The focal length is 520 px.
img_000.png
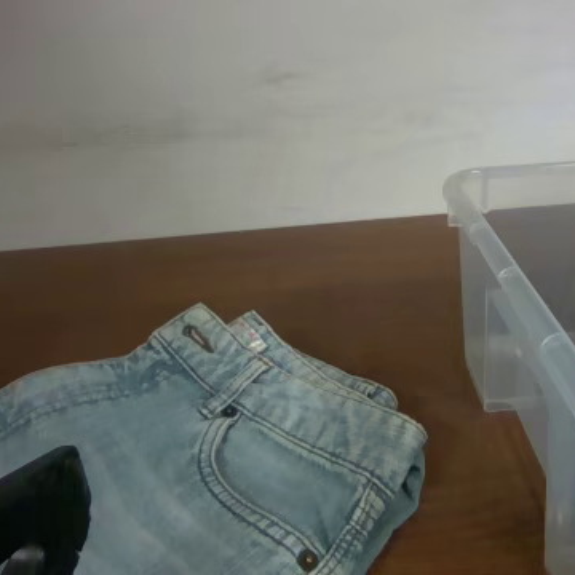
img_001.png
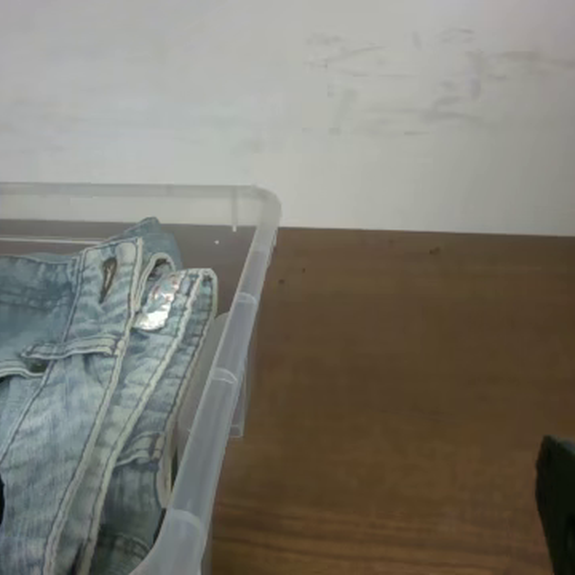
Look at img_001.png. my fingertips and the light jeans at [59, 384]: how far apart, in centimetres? 16.1 centimetres.
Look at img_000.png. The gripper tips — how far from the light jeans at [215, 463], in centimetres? 20.8 centimetres.
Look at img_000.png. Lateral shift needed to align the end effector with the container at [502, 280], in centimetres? 6.4 centimetres to the right.
